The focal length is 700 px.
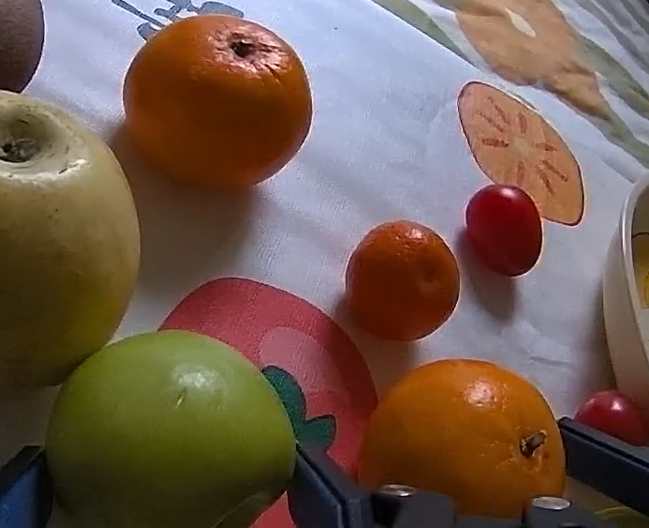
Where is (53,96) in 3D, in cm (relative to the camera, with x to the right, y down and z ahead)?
(-8.6, -5.6, 21.2)

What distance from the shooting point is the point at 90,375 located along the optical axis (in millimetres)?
127

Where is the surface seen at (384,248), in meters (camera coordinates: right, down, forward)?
(0.018, -0.005, 0.212)

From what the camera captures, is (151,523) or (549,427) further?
(549,427)

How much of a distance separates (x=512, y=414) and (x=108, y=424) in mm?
105

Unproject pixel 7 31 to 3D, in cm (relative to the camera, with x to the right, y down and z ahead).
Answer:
(-8.9, -7.0, 18.1)

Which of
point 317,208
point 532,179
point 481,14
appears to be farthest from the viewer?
point 481,14

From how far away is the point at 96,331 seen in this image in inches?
5.45

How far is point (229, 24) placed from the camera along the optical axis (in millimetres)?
205

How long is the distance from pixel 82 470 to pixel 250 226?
0.119m

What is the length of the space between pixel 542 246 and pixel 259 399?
0.584 ft

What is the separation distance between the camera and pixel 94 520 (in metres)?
0.120

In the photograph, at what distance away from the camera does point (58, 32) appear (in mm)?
228

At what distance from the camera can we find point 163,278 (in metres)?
0.199

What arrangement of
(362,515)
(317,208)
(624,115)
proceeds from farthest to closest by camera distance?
(624,115) > (317,208) > (362,515)

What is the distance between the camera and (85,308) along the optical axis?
0.134m

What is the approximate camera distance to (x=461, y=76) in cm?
34.0

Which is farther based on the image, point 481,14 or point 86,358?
point 481,14

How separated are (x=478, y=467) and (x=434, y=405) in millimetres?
20

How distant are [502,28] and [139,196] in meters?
0.711

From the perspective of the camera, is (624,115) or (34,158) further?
(624,115)

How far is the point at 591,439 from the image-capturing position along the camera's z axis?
7.82 inches
